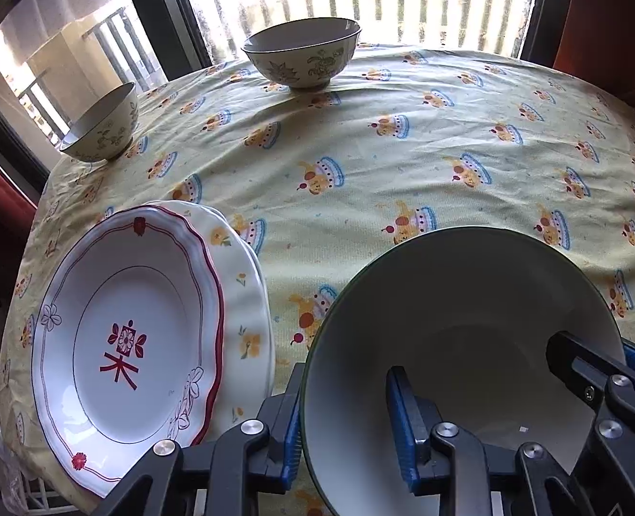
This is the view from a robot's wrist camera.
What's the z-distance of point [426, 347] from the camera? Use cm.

11.4

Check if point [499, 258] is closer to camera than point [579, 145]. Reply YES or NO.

YES.

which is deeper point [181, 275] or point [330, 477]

point [181, 275]

